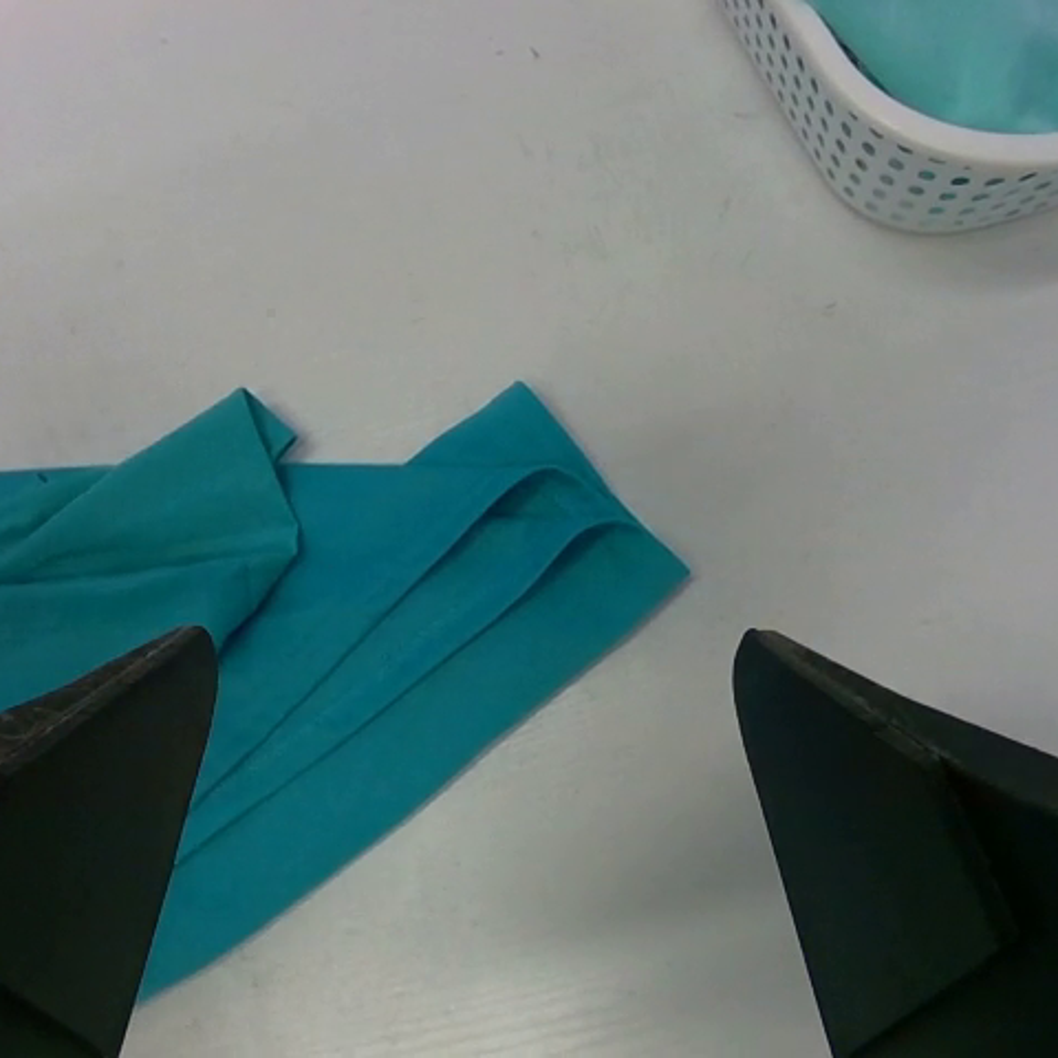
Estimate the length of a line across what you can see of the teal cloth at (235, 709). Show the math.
Real size: about 19.8 cm
Edges: (179, 430), (277, 914)
Size in the image = sqrt((277 - 179)^2 + (914 - 430)^2) = 494 px
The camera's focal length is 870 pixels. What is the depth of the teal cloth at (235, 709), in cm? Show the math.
Distance from the camera = focal length * real size / size in the image = 870 * 19.8 / 494 = 34.9 cm
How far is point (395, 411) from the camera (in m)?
0.379
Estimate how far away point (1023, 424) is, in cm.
34.3
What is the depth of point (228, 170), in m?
0.424
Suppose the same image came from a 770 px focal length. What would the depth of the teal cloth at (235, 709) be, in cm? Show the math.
Distance from the camera = focal length * real size / size in the image = 770 * 19.8 / 494 = 30.9 cm
